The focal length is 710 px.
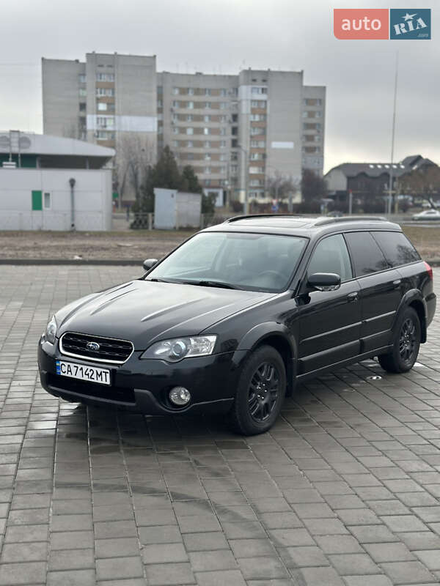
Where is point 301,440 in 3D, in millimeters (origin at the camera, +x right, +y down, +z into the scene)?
(609, 1110, 5344)

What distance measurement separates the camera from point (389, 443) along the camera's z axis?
532 centimetres

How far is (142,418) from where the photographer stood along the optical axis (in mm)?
5793

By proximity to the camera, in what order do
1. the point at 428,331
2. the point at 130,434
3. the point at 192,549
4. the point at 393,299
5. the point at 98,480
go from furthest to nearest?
1. the point at 428,331
2. the point at 393,299
3. the point at 130,434
4. the point at 98,480
5. the point at 192,549

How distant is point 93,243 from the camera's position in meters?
29.1

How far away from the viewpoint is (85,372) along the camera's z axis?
201 inches

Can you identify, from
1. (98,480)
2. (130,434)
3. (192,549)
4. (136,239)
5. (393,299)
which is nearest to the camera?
(192,549)

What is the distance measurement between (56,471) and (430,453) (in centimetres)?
262

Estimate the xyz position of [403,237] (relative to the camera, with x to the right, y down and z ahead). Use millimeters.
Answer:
(2039, -615, 7895)

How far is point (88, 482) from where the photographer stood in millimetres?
4445

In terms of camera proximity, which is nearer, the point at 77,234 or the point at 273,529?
the point at 273,529

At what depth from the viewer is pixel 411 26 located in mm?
20016

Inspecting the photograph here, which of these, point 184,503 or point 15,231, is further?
point 15,231

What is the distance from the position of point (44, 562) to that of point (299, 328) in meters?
2.95

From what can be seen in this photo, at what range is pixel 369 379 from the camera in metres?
7.32

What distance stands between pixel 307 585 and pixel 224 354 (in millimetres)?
2003

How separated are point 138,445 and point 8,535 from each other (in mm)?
1513

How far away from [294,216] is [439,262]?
1543 cm

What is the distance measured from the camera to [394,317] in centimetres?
716

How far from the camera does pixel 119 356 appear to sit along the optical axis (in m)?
5.02

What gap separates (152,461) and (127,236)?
29938mm

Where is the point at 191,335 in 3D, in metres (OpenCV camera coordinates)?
(-0.20, 0.30, 5.00)

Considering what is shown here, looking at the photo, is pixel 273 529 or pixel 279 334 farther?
pixel 279 334
